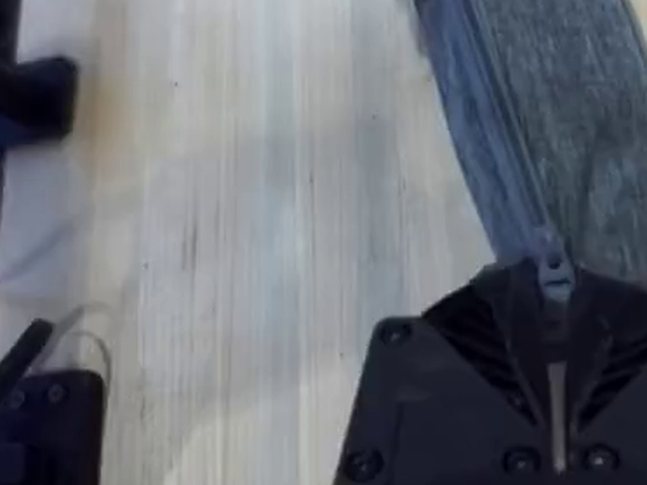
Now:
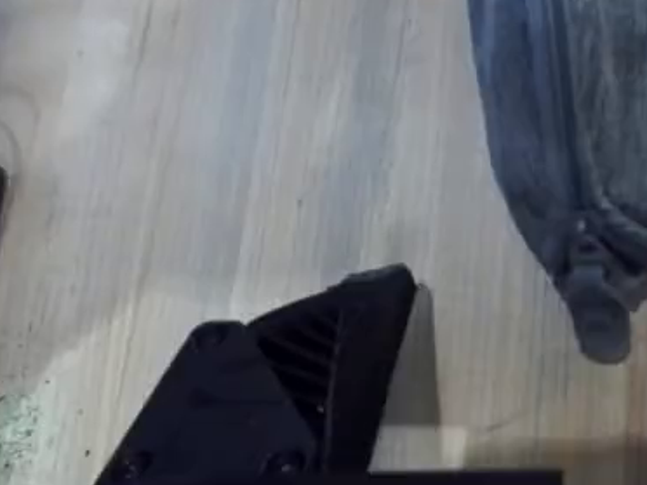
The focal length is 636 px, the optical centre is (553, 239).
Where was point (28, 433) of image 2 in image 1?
out of view
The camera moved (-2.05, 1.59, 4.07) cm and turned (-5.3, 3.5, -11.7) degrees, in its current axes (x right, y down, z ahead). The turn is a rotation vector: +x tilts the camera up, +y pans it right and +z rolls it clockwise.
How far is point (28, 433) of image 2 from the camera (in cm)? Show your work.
In image 1: out of view, so can't triangulate
Depth by eye ≈ 22.9 cm
